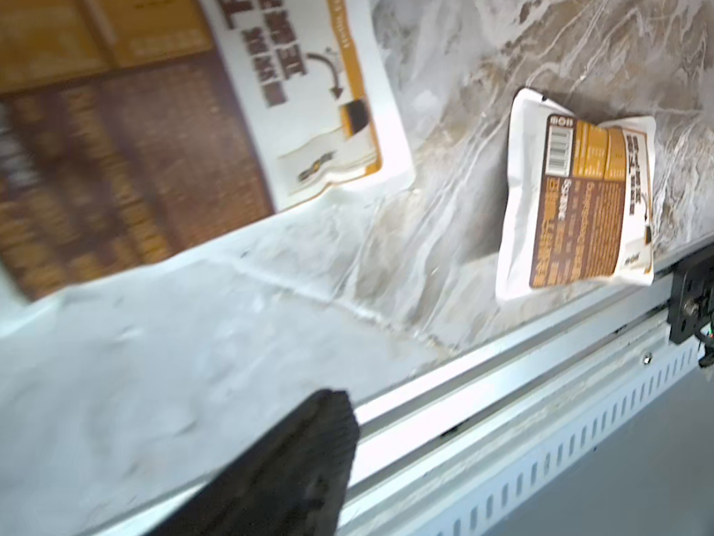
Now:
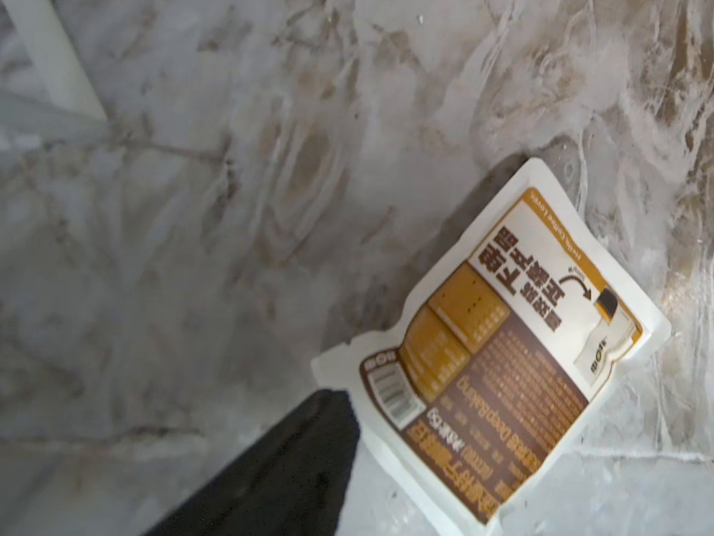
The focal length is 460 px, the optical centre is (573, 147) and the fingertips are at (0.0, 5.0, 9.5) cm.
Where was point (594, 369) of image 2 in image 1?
[301, 178]
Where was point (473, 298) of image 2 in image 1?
out of view
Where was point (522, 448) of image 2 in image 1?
[146, 227]
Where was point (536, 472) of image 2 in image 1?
[155, 264]
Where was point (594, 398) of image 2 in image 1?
[285, 211]
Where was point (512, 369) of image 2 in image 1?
[178, 121]
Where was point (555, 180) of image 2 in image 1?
out of view
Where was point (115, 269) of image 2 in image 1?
out of view
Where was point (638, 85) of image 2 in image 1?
out of view
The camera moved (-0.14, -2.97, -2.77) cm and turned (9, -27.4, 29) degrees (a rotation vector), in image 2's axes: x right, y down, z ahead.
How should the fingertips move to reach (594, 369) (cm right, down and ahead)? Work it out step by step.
In image 1: (301, 178)
Lens distortion: small, but non-square pixels can throw off triangulation
Depth by eye ≈ 18.9 cm
Right of the camera ≈ 0.8 cm
Down from the camera ≈ 8.5 cm
Offset = (right, down, depth) − fingertips = (0.8, 8.5, 18.9) − (0.0, 5.0, 9.5) = (0.8, 3.5, 9.4) cm
Between the fingers? no
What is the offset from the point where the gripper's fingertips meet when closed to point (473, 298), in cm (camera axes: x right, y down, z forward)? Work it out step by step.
In image 1: out of view, so can't triangulate
Depth by eye ≈ 17.7 cm
Right of the camera ≈ -3.8 cm
Down from the camera ≈ 5.4 cm
Offset = (right, down, depth) − fingertips = (-3.8, 5.4, 17.7) − (0.0, 5.0, 9.5) = (-3.8, 0.4, 8.2) cm
Between the fingers? no
